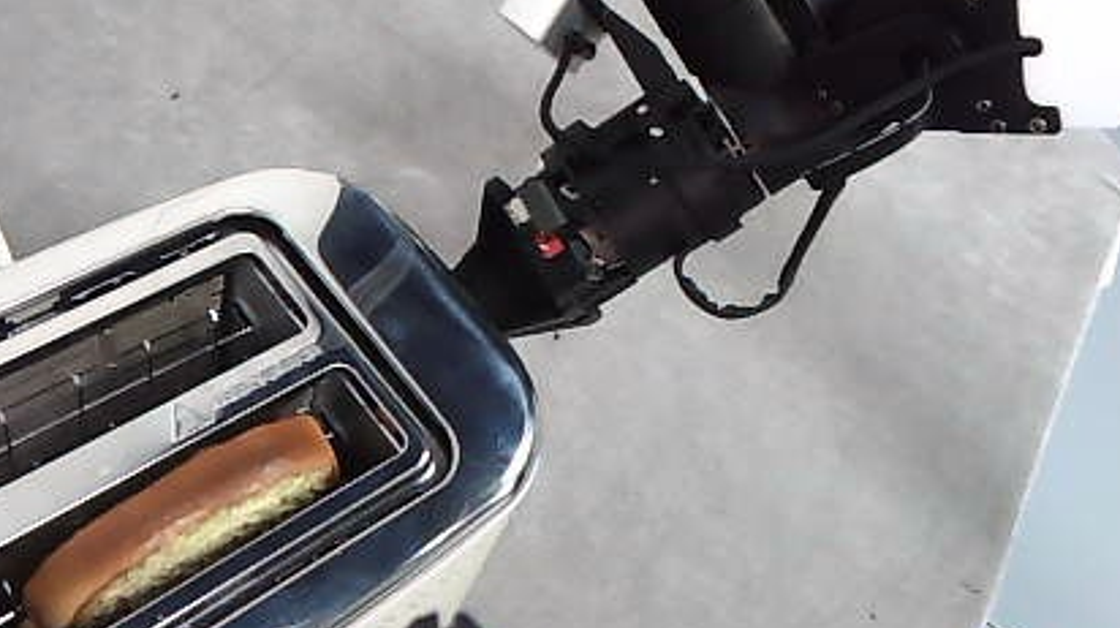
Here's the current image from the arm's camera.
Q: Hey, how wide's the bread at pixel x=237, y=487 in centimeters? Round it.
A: 3 centimetres.
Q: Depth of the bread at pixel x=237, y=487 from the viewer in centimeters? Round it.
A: 37 centimetres.
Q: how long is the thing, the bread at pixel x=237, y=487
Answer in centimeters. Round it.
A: 10 centimetres.
